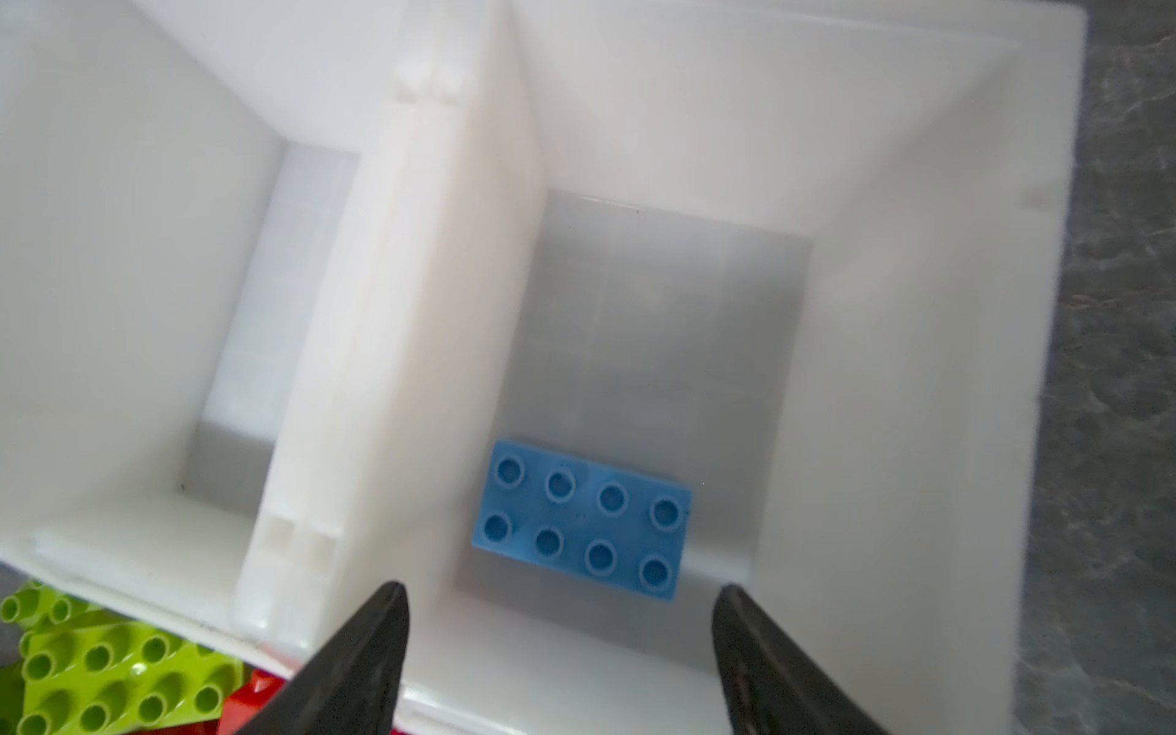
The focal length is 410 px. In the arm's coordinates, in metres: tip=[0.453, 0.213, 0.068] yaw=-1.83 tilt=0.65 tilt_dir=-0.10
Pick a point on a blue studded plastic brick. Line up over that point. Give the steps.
Blue studded plastic brick: at (577, 516)
Going straight down, the gripper lands at: (573, 565)
Gap right in the picture ≈ 0.002 m
Gap up in the picture ≈ 0.014 m
Picture right, in the arm's axes = (cos(yaw), sin(yaw)) = (cos(-1.83), sin(-1.83)) = (-0.256, -0.967)
Picture up, in the arm's axes = (-sin(yaw), cos(yaw)) = (0.967, -0.256)
Move = gap right × picture right + gap up × picture up = 0.002 × (-0.256, -0.967) + 0.014 × (0.967, -0.256) = (0.013, -0.006) m
Target = tip + move = (0.453, 0.213) + (0.013, -0.006) = (0.466, 0.207) m
Length of the move = √(0.013² + (-0.006)²) = 0.014 m
Lined up already (within 0.02 m)? 0.014 < 0.02, so yes
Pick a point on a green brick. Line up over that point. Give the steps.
Green brick: at (116, 677)
Going straight down, the gripper lands at: (573, 565)
Gap right in the picture ≈ -0.149 m
Gap up in the picture ≈ -0.035 m
Picture right, in the arm's axes = (cos(yaw), sin(yaw)) = (cos(-1.83), sin(-1.83)) = (-0.256, -0.967)
Picture up, in the arm's axes = (-sin(yaw), cos(yaw)) = (0.967, -0.256)
Move = gap right × picture right + gap up × picture up = -0.149 × (-0.256, -0.967) + (-0.035) × (0.967, -0.256) = (0.004, 0.153) m
Target = tip + move = (0.453, 0.213) + (0.004, 0.153) = (0.457, 0.366) m
Length of the move = √(0.004² + 0.153²) = 0.153 m
Lined up already (within 0.02 m)? 0.153 ≥ 0.02, so no
